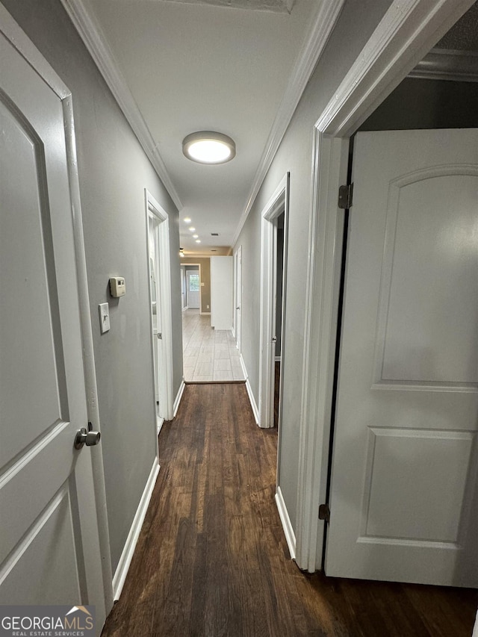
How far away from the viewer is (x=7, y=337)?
1.92 feet

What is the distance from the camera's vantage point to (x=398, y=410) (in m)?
1.14

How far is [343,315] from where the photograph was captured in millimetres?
1097

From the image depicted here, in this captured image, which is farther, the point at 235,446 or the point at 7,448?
the point at 235,446

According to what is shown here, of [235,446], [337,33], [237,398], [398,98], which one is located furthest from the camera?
[237,398]

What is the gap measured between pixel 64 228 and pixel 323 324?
3.25 ft

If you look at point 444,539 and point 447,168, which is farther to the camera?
point 444,539

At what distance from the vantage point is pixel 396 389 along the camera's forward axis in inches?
44.1

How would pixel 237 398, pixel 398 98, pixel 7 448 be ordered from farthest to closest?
1. pixel 237 398
2. pixel 398 98
3. pixel 7 448

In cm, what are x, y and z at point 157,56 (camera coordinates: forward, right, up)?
(108, -34, 109)

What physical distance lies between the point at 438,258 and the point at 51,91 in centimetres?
140

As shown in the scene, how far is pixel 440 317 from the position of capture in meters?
1.05

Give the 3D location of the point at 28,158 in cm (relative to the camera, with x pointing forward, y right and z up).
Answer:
(64, -52, 40)

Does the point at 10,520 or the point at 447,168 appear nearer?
the point at 10,520

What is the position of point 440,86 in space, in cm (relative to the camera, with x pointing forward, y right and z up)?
(109, 84, 97)

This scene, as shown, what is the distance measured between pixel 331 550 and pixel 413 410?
2.60 ft

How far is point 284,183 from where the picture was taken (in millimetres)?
1540

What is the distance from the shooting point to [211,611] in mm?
1139

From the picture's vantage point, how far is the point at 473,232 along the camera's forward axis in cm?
99

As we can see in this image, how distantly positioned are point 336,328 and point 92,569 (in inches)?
52.0

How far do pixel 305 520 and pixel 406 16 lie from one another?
177 centimetres

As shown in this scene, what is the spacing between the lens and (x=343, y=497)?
3.99 feet

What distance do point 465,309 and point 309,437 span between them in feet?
2.74
